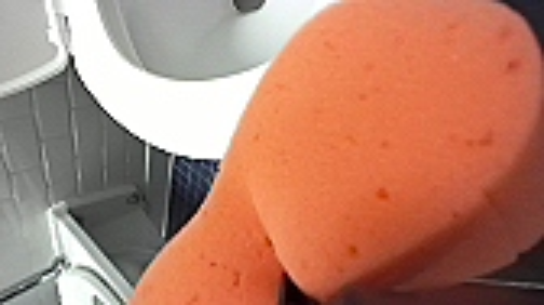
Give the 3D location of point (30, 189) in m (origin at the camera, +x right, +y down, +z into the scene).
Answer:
(-0.636, 0.095, 0.764)

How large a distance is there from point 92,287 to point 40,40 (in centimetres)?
59.9

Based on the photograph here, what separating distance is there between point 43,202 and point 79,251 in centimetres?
18.4

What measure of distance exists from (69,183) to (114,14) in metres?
0.66

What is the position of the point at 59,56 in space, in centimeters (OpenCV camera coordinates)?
(-29.4, -14.1, 40.3)

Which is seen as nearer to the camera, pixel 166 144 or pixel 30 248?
pixel 166 144

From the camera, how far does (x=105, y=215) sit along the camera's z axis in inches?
38.05

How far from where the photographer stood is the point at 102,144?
85.2 centimetres

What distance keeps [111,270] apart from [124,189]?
339mm

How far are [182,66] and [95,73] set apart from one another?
0.12 meters

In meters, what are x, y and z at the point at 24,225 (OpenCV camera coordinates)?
(-0.681, 0.200, 0.795)

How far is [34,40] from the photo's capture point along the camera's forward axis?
383mm

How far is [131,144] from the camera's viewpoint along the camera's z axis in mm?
928

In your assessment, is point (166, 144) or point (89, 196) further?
point (89, 196)

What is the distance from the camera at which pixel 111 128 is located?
0.85 m

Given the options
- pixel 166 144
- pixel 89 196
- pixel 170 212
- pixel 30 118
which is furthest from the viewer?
pixel 170 212

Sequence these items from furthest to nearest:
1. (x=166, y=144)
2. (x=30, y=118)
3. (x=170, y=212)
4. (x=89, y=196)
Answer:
(x=170, y=212), (x=89, y=196), (x=30, y=118), (x=166, y=144)

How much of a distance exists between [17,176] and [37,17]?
53.8 cm

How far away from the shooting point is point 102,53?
0.36 m

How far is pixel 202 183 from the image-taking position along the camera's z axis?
1.05 metres

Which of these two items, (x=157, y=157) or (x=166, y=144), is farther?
(x=157, y=157)

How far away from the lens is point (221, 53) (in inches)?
18.15

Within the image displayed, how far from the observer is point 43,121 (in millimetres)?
703
